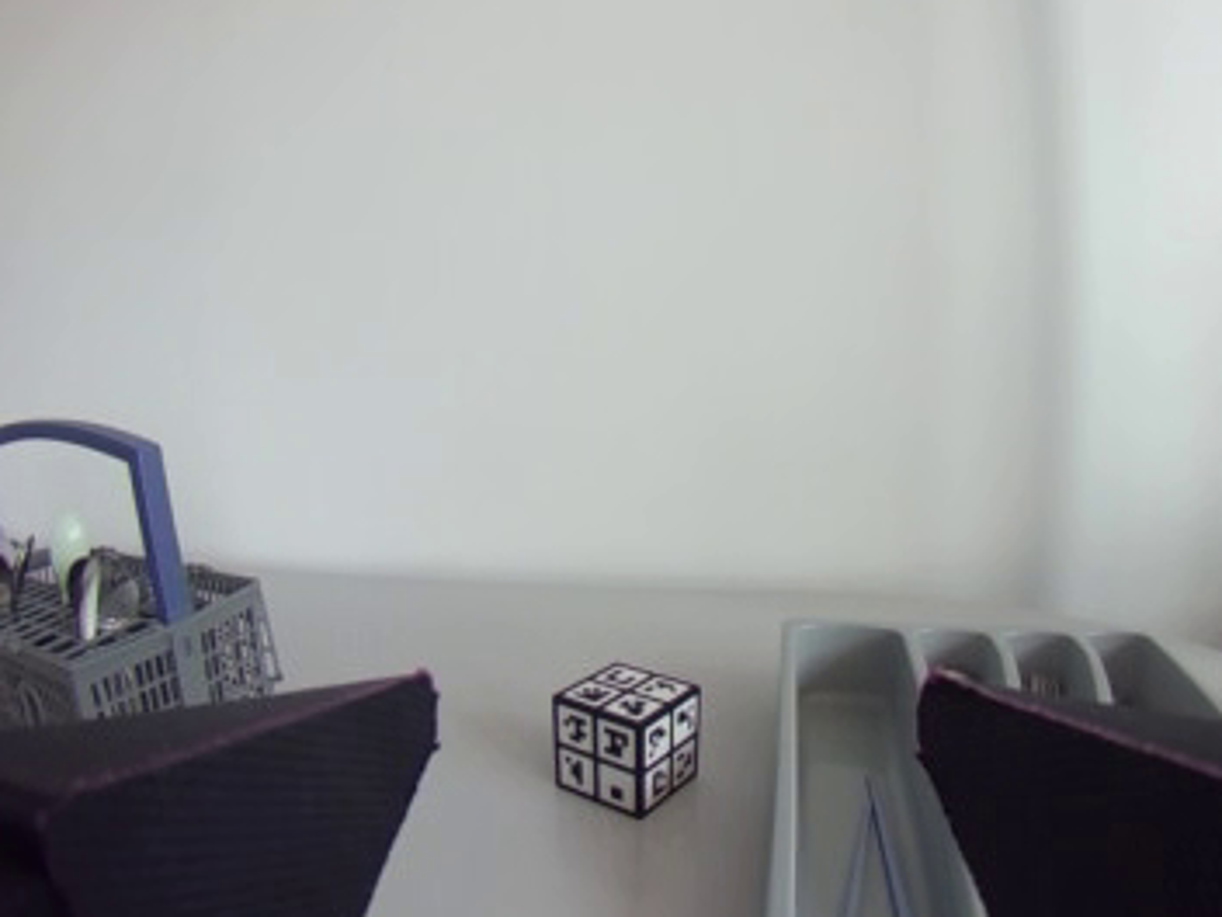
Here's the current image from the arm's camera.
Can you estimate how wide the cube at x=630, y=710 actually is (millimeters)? It measures about 80 millimeters.
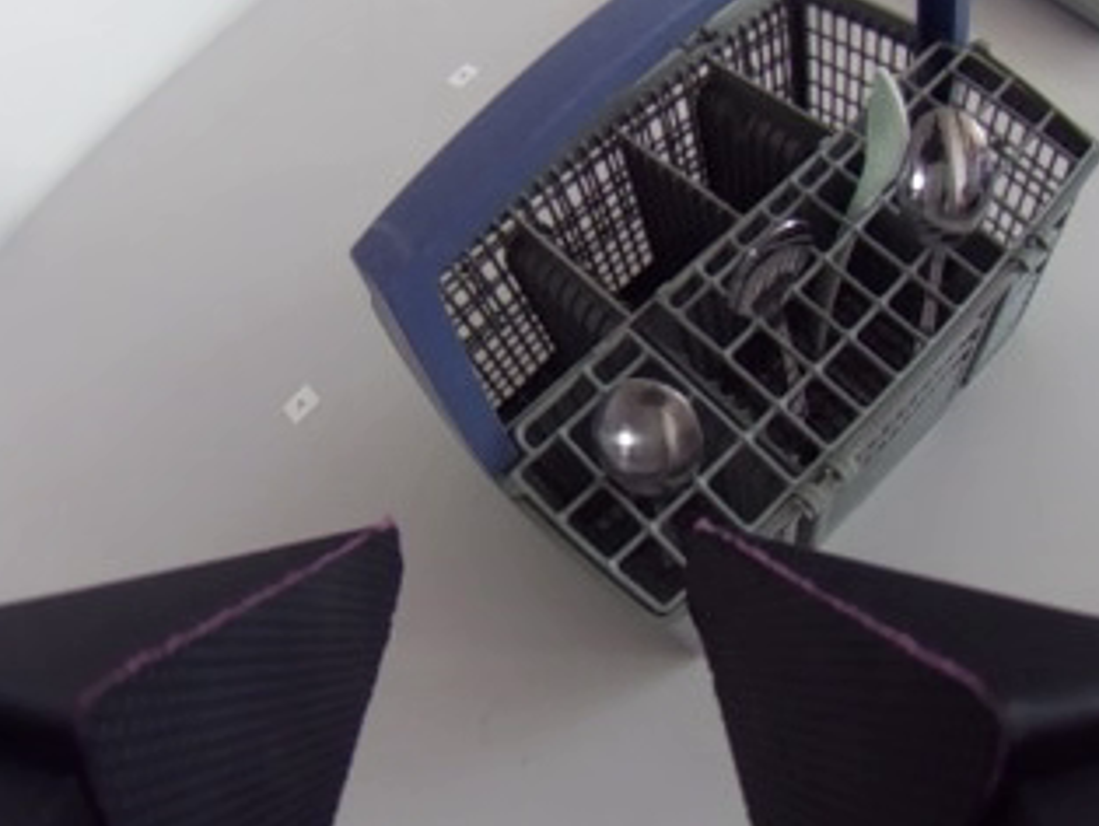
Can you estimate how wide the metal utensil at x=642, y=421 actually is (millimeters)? It measures about 29 millimeters.
